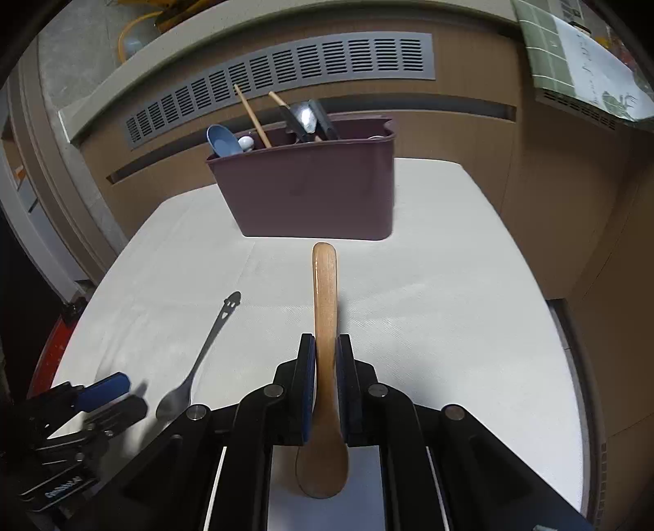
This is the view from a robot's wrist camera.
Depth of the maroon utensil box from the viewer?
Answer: 22.6 cm.
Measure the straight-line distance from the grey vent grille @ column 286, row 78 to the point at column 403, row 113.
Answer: 18.7 cm.
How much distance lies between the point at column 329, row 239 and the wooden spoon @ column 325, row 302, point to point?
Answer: 13.9 cm.
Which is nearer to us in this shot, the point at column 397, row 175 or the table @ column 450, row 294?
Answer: The table @ column 450, row 294.
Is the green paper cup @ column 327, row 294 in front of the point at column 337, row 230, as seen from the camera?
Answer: I can't tell, because I don't see any green paper cup.
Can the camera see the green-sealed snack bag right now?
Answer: Nope.
